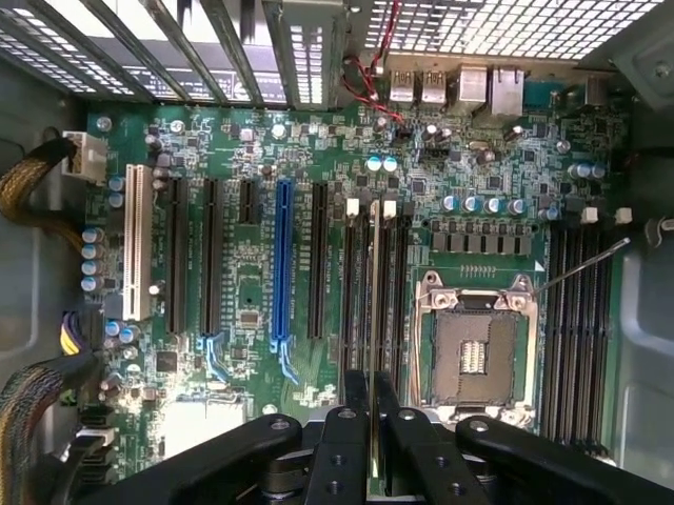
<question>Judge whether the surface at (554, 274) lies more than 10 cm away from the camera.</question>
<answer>Yes</answer>
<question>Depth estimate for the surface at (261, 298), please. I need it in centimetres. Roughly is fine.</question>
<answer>Around 24 cm</answer>
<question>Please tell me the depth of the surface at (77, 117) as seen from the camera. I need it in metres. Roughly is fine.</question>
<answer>Around 0.23 m</answer>
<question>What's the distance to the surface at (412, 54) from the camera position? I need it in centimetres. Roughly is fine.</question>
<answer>Around 21 cm</answer>
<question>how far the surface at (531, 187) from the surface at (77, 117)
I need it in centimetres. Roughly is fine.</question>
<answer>Around 27 cm</answer>
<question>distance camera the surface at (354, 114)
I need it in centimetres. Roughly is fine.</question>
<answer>Around 24 cm</answer>
